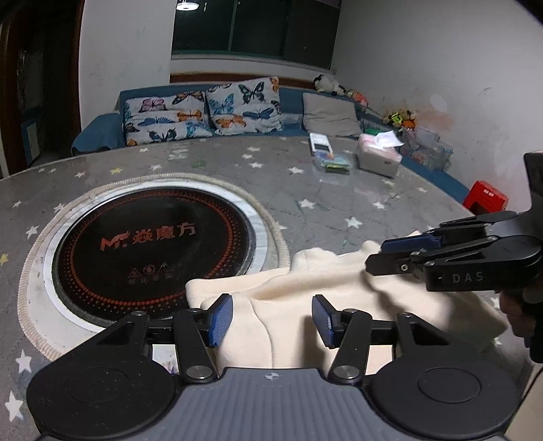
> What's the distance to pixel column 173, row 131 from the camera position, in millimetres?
1506 millimetres
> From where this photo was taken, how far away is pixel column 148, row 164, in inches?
15.9 inches
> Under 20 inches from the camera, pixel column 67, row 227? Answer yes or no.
yes
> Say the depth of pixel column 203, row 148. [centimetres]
48.9 centimetres
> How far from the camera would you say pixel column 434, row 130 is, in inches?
70.9 inches
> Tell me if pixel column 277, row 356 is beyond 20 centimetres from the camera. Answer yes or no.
no
